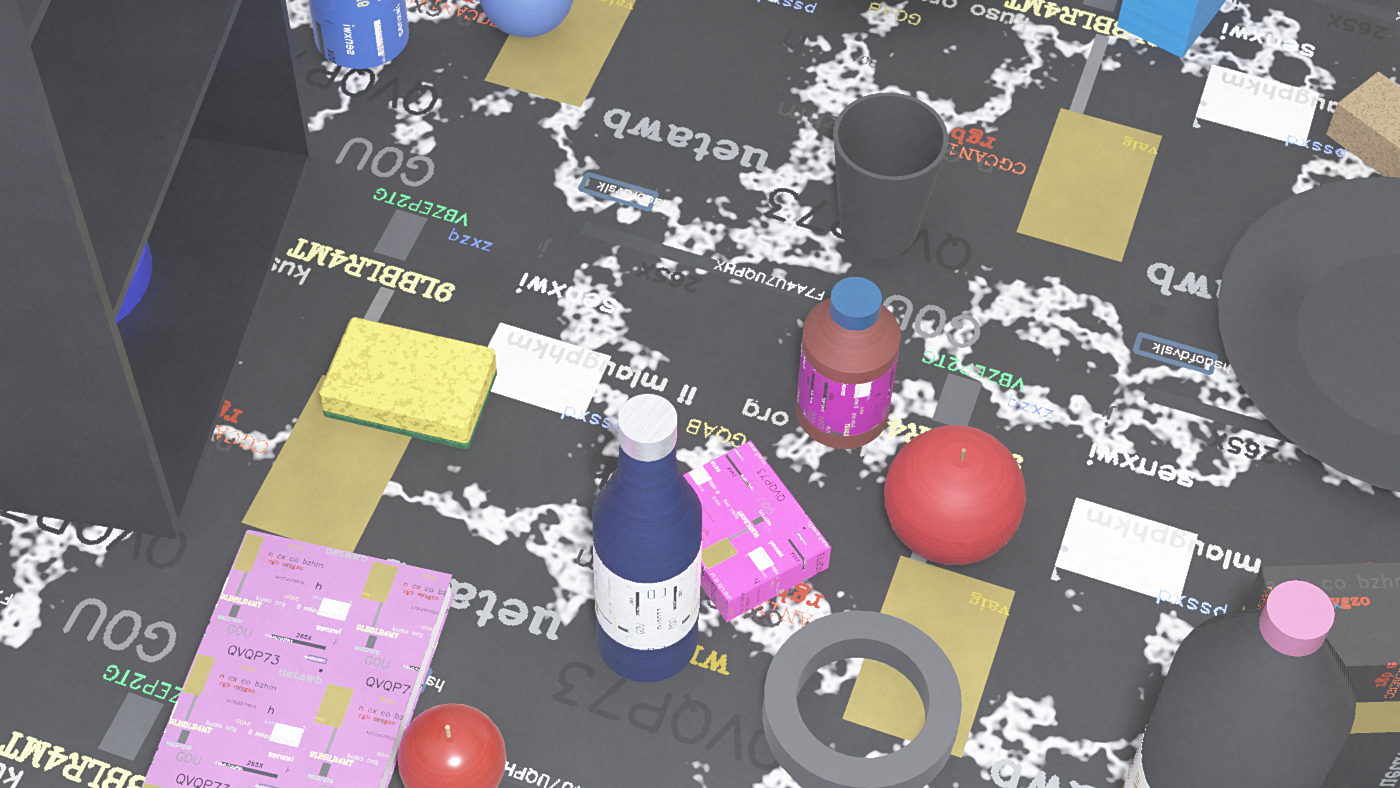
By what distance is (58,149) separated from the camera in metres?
1.13

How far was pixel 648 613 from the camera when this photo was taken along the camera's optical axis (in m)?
1.30

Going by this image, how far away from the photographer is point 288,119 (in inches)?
61.28

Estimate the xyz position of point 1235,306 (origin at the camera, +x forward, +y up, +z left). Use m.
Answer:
(1.515, 0.056, -0.344)

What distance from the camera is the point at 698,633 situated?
4.567 feet

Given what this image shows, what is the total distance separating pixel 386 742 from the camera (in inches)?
52.11

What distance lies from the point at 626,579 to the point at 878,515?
0.727 feet

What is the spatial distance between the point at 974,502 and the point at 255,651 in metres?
0.42

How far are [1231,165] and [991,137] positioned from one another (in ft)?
0.54

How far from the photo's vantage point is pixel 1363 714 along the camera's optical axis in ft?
4.08

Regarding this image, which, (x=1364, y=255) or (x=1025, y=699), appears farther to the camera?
(x=1364, y=255)

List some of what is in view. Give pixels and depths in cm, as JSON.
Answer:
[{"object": "bottle", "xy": [847, 366], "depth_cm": 139.9}]

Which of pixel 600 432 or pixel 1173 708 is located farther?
pixel 600 432

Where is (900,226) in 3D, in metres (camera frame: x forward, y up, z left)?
(1.522, 0.108, -0.129)

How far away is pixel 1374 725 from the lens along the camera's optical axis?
1254 millimetres

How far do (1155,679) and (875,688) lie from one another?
0.540 ft

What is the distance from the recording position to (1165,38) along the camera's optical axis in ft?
5.43

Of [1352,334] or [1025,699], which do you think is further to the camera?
[1352,334]
